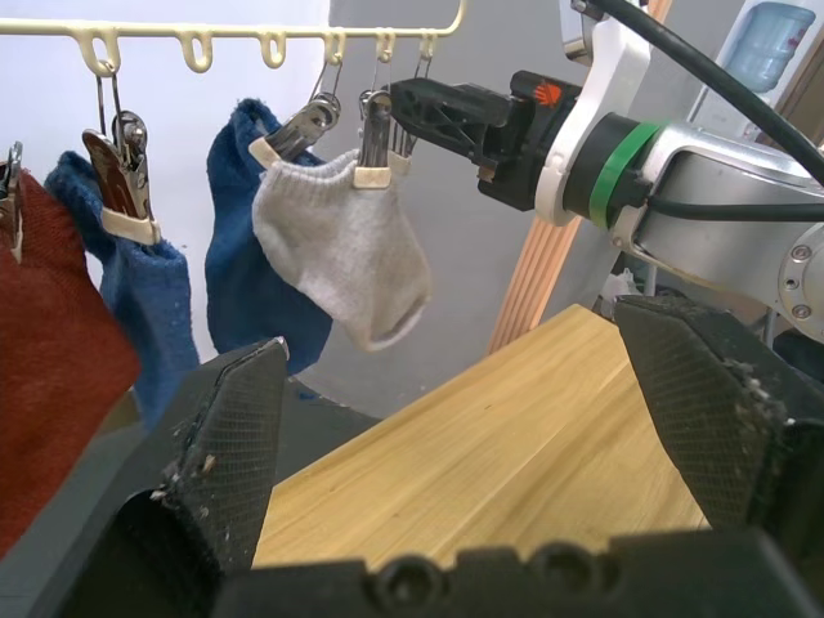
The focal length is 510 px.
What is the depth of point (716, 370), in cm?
7.1
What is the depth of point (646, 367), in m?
0.10
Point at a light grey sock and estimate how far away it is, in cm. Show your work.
Position in the image: (339, 241)
Edge pixels: (274, 267), (413, 236)
Apparent span = √((413 - 274)² + (267 - 236)²) = 142 px
True span ≈ 8.5 cm
Distance = focal length × true span / apparent span = 510 × 8.5 / 142 = 30.5 cm
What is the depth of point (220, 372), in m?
0.08
